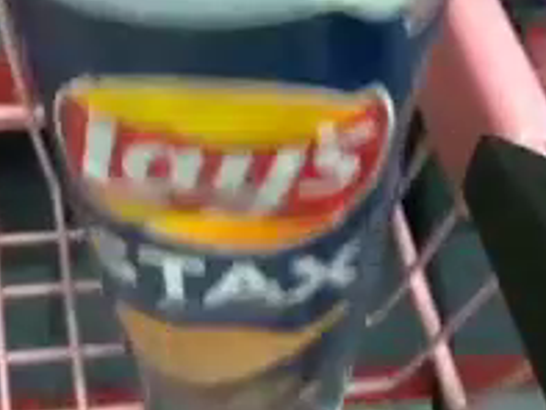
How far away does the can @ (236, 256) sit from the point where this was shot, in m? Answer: approx. 0.146 m
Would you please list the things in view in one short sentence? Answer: In view are a Lay's Stax canister, a pinkish wire cart or basket, and a black object at the right edge.
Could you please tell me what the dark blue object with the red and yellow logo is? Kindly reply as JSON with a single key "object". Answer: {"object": "Lay's Stax chip canister"}
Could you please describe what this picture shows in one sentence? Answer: The picture shows a slightly blurry close-up of a dark blue Lay's Stax canister in front of a pinkish wire frame that looks like a shopping cart or basket.
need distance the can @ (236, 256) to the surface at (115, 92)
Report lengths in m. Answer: approx. 0.042 m
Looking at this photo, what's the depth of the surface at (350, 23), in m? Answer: approx. 0.107 m
